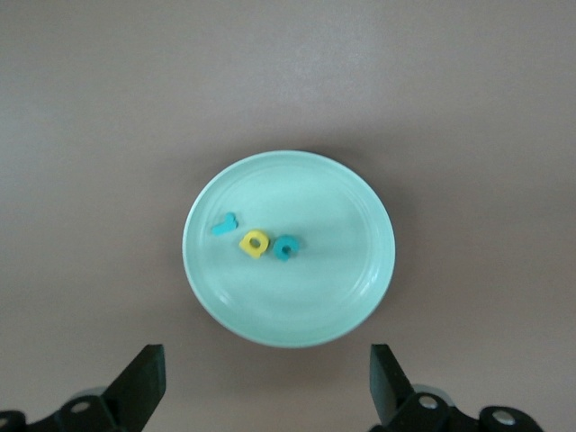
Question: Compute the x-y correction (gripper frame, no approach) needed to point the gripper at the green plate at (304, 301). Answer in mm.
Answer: 24 millimeters right / 36 millimeters down.

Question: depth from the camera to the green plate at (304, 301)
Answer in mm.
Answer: 353 millimeters.

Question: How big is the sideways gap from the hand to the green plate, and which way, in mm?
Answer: 24 millimeters right.

